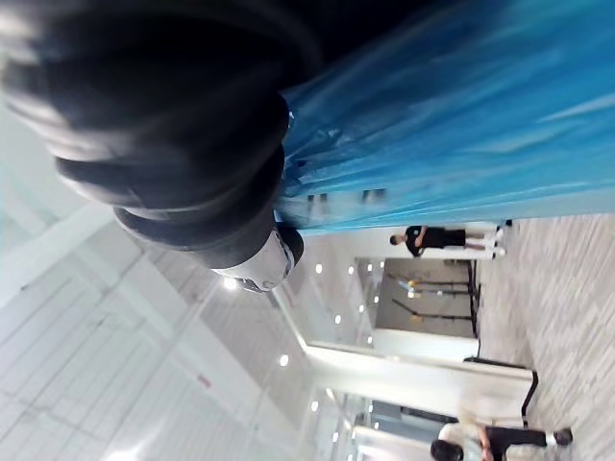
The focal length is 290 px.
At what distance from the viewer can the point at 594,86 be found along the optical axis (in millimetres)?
96

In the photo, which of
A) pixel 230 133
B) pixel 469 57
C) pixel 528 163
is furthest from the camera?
pixel 528 163

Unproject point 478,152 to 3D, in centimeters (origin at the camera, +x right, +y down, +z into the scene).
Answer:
(8.1, -4.1, 13.2)

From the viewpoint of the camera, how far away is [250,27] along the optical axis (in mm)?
69

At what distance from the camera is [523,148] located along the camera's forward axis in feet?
0.409

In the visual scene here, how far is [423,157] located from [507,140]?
0.033 m

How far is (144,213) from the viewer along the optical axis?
0.297 feet

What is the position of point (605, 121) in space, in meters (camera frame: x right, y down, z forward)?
(0.109, -0.043, 0.101)

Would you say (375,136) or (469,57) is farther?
(375,136)

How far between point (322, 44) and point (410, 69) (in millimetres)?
45

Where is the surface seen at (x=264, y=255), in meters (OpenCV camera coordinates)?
(-0.017, 0.007, 0.137)

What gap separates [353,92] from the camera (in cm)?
11.6

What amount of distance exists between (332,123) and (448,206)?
0.083 meters

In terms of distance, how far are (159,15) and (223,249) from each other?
0.235 ft

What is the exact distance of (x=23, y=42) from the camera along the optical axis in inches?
2.19

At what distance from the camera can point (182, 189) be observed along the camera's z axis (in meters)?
0.075

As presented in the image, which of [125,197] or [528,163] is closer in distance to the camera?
[125,197]

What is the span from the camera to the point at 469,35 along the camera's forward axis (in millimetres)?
71

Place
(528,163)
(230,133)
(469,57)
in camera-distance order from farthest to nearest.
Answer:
1. (528,163)
2. (469,57)
3. (230,133)

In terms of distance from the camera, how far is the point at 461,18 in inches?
2.62

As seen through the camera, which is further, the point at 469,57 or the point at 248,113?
the point at 469,57

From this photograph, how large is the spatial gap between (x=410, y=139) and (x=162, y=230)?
11.0 cm

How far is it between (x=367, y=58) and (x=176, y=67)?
0.056m
